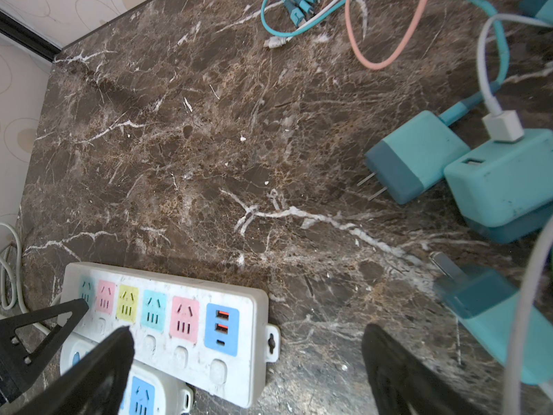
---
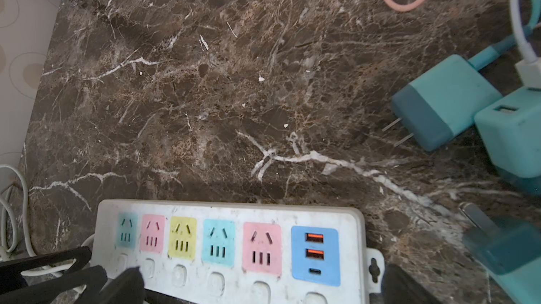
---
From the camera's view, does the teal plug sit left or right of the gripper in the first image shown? right
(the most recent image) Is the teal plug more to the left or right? right
